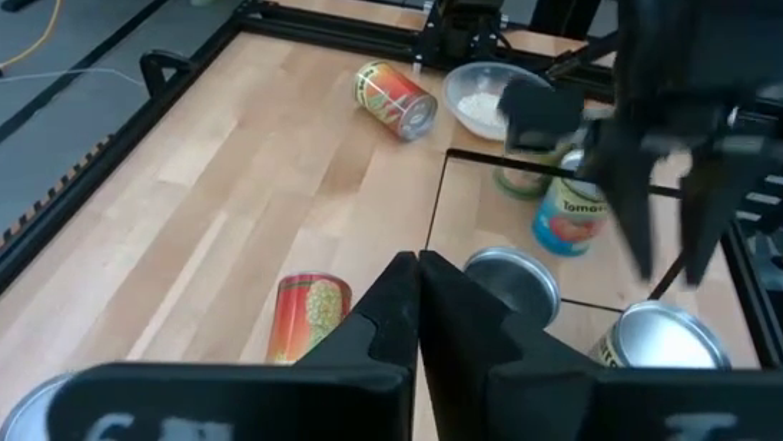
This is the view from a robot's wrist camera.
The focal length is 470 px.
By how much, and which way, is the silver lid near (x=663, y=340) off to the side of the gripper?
17.9 cm right
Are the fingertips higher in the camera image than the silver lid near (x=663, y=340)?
yes
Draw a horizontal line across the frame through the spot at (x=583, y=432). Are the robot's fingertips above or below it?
above
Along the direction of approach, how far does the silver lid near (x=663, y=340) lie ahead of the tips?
around 15.0 cm
